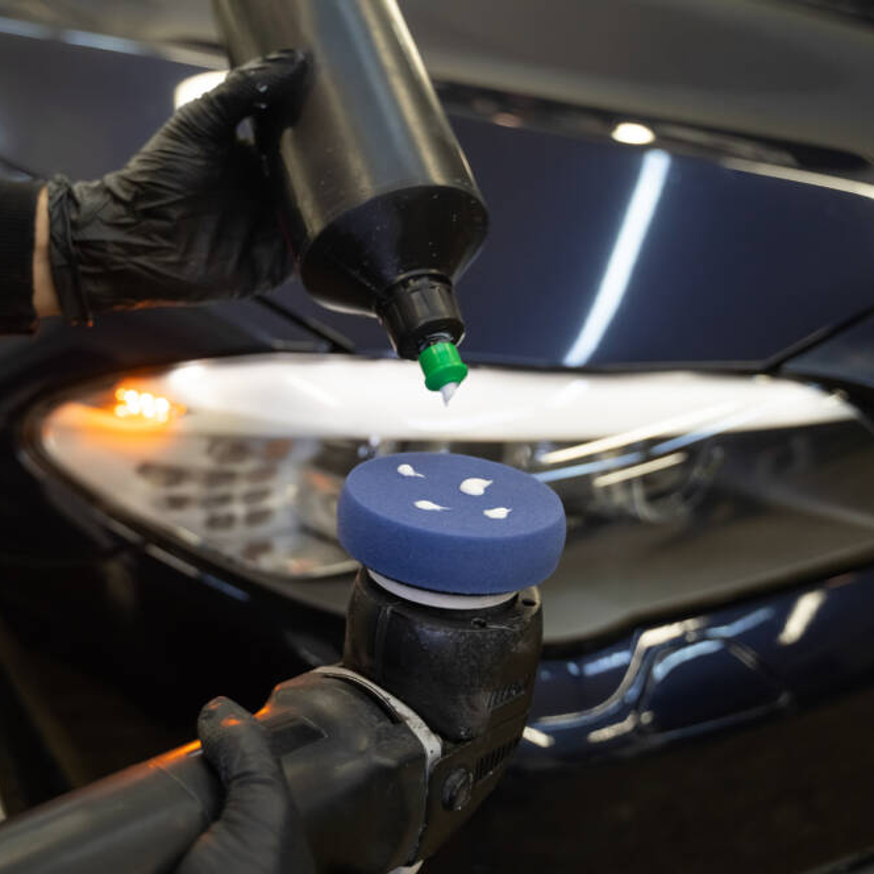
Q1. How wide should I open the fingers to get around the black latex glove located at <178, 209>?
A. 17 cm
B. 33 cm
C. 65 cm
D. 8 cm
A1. D

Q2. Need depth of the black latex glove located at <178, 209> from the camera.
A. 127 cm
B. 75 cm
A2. B

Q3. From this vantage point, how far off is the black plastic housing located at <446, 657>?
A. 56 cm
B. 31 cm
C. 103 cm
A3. A

